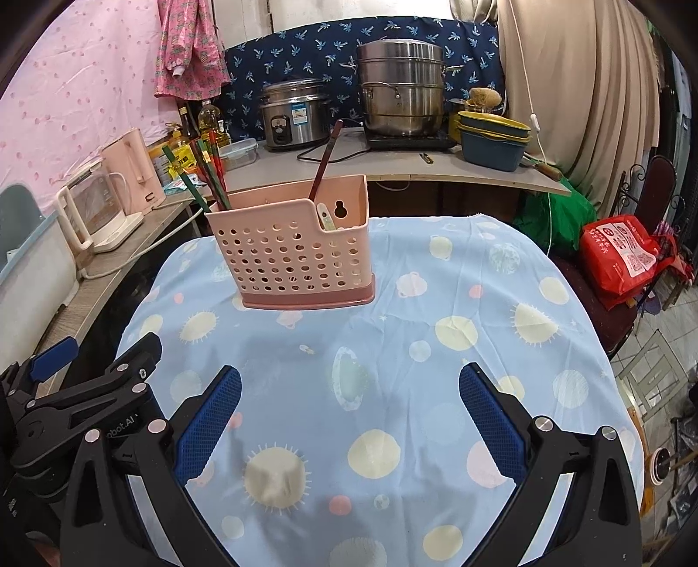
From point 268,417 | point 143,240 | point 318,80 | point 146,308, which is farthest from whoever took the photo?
point 318,80

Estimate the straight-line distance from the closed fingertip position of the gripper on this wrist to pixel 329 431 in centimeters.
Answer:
13.9

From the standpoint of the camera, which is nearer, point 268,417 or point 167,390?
point 268,417

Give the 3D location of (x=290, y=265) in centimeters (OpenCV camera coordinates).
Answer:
(-6.9, -3.2, 30.4)

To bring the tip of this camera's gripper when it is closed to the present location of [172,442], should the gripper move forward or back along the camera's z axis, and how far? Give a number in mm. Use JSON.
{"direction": "back", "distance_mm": 75}

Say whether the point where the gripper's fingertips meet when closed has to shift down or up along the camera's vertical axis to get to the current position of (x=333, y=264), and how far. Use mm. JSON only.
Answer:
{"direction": "up", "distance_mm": 69}

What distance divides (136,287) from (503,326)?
78.3cm

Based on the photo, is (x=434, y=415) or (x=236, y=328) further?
(x=236, y=328)

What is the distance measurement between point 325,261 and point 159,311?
30.6 centimetres

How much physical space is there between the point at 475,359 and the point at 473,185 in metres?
0.631

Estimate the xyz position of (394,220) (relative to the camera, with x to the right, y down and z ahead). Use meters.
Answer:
(0.079, -0.134, 0.479)

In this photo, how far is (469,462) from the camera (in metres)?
0.189

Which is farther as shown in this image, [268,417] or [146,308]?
[146,308]

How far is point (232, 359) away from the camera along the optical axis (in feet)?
0.978

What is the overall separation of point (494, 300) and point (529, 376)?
0.361ft

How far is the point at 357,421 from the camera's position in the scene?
23.5 centimetres

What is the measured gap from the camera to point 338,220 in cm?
32.7

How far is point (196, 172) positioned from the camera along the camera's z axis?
74.3 cm

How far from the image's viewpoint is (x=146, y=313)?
14.49 inches

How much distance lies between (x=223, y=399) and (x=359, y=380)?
0.198 m

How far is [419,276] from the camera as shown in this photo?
0.365 metres

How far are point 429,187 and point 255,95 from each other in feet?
2.915

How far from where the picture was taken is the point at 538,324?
0.882 ft

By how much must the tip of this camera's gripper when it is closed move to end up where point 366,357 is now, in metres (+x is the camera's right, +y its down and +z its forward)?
(0.015, 0.032, 0.156)

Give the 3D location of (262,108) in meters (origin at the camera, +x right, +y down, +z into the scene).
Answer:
(-0.305, -0.641, 0.741)

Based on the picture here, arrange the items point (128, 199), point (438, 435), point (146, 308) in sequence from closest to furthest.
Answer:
point (438, 435), point (146, 308), point (128, 199)

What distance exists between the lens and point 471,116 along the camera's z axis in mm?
559
